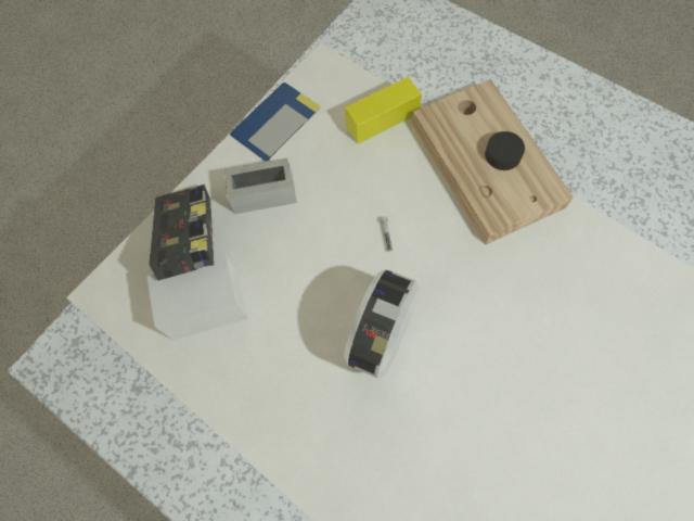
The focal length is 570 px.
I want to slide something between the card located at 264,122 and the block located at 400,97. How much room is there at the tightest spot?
36 millimeters
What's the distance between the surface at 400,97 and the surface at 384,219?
125 millimeters
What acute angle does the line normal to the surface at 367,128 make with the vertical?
90 degrees
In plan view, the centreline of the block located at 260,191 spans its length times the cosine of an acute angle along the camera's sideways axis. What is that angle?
10 degrees
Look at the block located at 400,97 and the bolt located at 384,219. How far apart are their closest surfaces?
89 millimeters
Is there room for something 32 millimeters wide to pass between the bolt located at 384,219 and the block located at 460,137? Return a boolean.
true
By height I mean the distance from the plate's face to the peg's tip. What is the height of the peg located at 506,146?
14 millimeters
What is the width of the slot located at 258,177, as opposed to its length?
16 millimeters
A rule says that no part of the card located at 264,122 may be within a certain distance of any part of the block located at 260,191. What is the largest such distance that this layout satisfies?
21 millimeters
